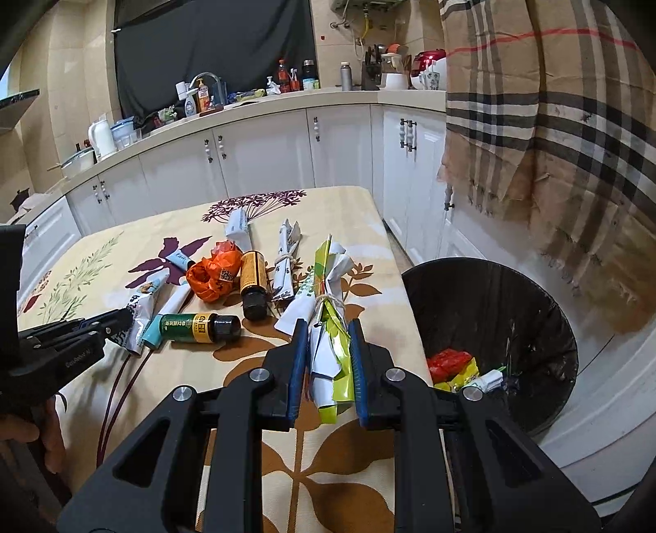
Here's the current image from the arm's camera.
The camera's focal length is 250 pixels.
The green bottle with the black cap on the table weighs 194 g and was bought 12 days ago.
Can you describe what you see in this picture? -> A gripper is over a kitchen table with a leaf-patterned cloth, holding or reaching for a green and white wrapper among small bottles, tubes and crumpled packets, with a black-lined bin beside the table and white cabinets behind.
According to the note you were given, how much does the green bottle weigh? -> 194 g
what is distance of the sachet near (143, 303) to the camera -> 19.7 centimetres
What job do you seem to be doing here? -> Clearing trash from the table into a bin
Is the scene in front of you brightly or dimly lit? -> Brightly
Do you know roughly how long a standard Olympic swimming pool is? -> 50 metres
